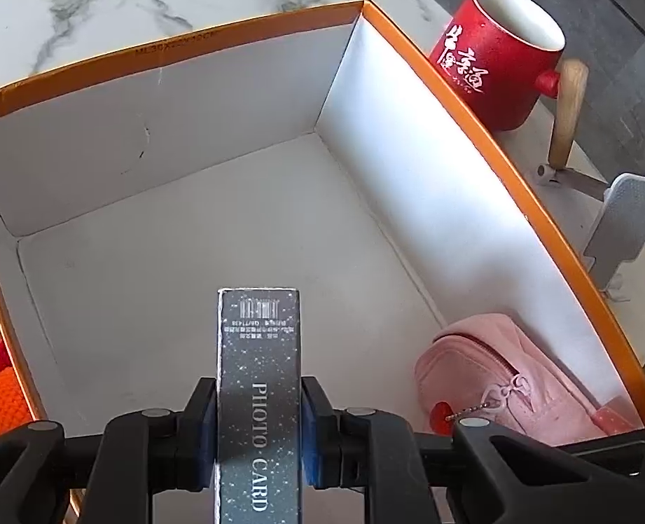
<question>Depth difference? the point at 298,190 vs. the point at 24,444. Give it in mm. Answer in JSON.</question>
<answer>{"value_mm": 249}</answer>
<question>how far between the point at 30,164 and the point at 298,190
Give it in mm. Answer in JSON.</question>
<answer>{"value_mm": 164}</answer>
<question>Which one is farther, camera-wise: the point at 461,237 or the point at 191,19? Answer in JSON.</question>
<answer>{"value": "point at 191,19"}</answer>
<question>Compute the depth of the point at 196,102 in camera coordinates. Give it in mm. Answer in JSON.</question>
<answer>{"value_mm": 254}</answer>
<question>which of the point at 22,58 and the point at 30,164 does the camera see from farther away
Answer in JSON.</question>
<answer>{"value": "point at 22,58"}</answer>
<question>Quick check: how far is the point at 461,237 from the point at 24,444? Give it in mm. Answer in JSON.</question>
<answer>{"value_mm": 238}</answer>
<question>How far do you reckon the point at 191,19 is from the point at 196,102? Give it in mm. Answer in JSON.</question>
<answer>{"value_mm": 173}</answer>
